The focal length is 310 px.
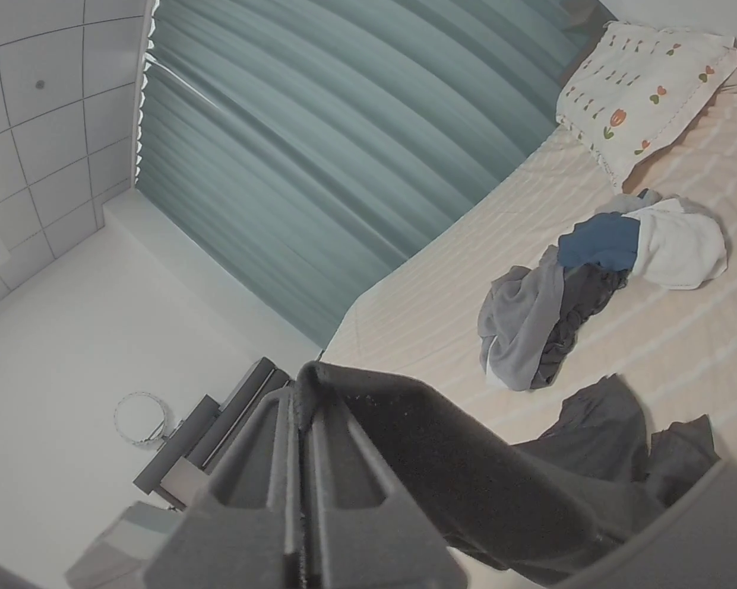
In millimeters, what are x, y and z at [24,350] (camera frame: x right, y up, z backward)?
(-3133, -748, -1780)

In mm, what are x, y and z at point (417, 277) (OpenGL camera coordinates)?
(225, 75, -1446)

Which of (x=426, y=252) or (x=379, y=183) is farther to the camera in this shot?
(x=379, y=183)

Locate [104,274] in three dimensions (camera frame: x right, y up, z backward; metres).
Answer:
(-2.727, 0.087, -2.475)

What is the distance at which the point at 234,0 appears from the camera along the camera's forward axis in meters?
1.158

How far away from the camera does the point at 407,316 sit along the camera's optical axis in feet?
4.142

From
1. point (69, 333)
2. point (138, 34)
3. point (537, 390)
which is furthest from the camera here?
point (69, 333)

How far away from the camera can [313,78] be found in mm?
1443

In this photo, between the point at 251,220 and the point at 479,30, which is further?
the point at 251,220

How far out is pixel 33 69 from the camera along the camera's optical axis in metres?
0.780

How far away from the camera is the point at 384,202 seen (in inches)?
74.64

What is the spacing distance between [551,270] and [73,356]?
11.497ft

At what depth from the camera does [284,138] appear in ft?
5.809

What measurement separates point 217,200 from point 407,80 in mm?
1893

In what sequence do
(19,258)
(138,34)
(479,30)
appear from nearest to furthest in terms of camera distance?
(479,30), (138,34), (19,258)

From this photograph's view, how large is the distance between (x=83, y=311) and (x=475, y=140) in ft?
11.859

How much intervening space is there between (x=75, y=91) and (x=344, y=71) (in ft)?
6.348

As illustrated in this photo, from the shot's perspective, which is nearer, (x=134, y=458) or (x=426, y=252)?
(x=426, y=252)

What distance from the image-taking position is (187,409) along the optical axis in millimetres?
2617

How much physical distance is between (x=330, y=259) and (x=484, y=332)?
1825 mm

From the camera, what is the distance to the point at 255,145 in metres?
1.872

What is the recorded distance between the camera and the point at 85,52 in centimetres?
103.4

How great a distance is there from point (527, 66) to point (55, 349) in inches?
162.94
